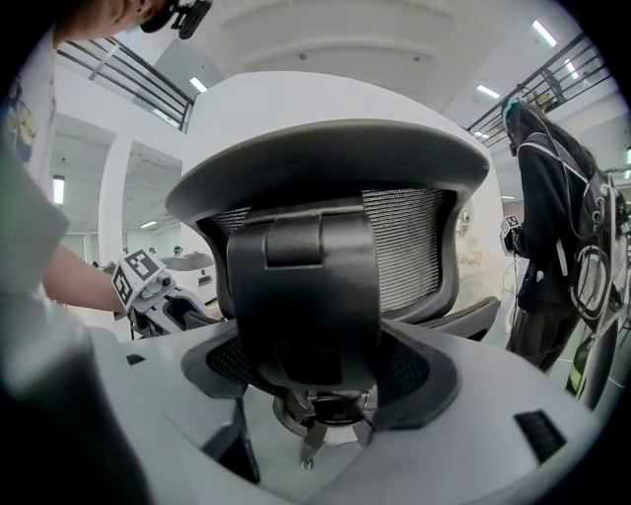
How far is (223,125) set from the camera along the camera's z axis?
1246 mm

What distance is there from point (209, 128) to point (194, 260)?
5.308ft

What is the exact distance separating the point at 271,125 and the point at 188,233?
1.49m

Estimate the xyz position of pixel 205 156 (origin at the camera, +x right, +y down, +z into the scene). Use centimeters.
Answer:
(-126.4, -104.4, 129.7)

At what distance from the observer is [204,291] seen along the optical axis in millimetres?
1019

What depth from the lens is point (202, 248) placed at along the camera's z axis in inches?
54.98

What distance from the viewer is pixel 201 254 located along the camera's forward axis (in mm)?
1088

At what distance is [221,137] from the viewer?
1.26 metres

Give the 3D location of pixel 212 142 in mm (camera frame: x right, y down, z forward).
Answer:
(-1191, -1206, 1277)

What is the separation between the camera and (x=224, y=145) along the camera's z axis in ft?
4.11

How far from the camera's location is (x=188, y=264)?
93.6 centimetres

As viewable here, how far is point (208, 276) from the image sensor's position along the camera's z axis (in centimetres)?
108.7

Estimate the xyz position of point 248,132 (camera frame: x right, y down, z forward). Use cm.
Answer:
(-68.5, -116.7, 120.3)

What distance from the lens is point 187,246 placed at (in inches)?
56.77
